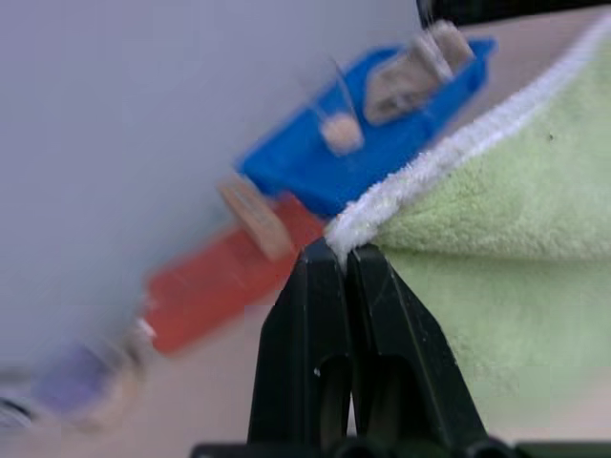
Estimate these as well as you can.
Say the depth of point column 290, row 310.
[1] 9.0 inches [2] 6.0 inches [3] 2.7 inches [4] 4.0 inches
3
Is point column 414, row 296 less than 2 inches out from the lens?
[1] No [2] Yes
1
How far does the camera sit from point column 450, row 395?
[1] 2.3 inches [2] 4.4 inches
1
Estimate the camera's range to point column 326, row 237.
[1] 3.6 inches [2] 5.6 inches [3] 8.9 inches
1
